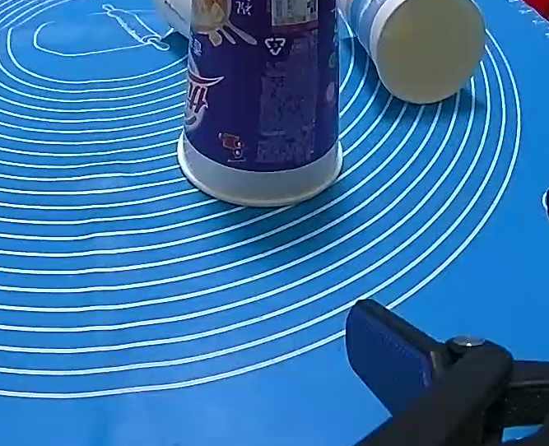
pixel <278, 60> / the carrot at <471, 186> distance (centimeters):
Not in the image.
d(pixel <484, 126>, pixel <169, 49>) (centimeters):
19.7
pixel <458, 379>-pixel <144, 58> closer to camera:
pixel <458, 379>
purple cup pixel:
<262, 58>
